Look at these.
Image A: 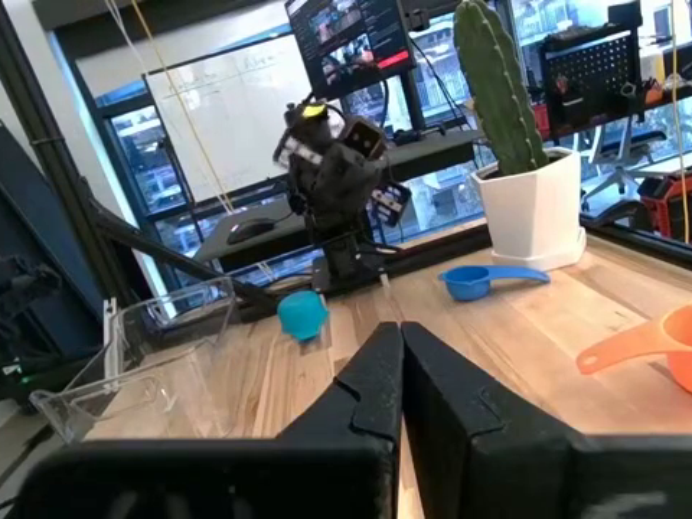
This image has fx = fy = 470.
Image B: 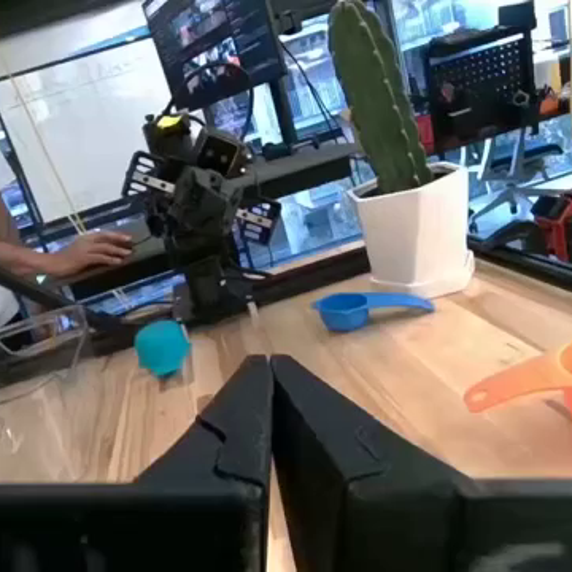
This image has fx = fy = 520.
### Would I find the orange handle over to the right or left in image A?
right

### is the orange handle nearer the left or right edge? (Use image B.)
right

